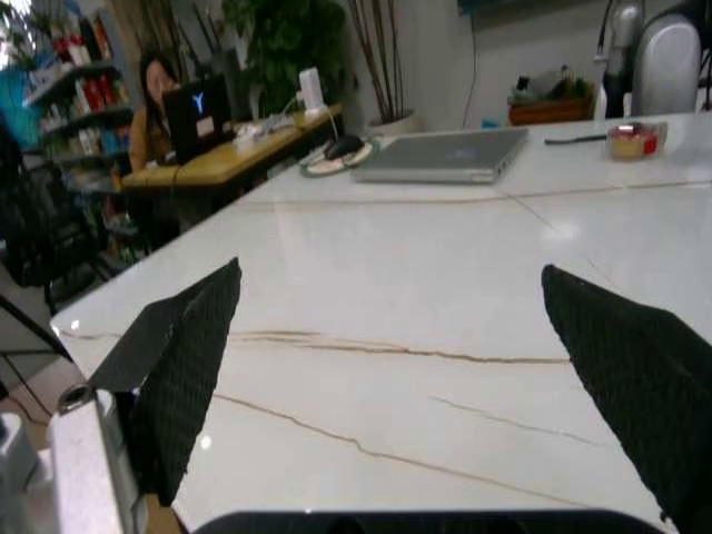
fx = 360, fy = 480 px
Q: Say the depth of the spot at pixel (63, 112).
A: 2.84 m
Q: Depth to the spot at pixel (290, 28), please.
A: 2.37 m
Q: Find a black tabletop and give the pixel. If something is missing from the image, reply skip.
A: skip
Q: Where in the image can you see any tabletop? If something is missing from the image, reply skip.
A: (423, 313)
